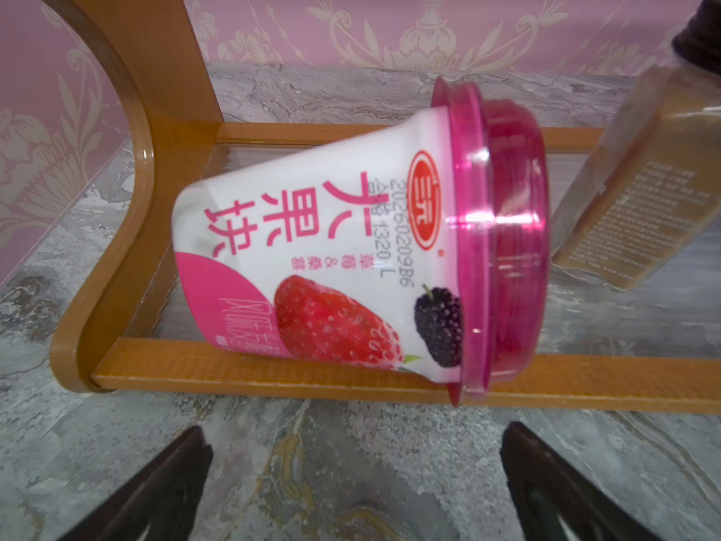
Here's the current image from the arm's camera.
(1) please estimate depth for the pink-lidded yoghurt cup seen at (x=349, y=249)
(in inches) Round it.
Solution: 3 inches
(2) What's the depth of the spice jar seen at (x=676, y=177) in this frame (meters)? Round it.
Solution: 0.11 meters
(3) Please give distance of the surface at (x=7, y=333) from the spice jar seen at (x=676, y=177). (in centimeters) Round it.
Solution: 32 centimeters
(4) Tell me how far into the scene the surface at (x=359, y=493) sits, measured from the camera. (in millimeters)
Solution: 125 millimeters
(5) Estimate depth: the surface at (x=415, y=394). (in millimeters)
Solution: 123 millimeters
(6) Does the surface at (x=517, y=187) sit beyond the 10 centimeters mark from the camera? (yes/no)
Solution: no
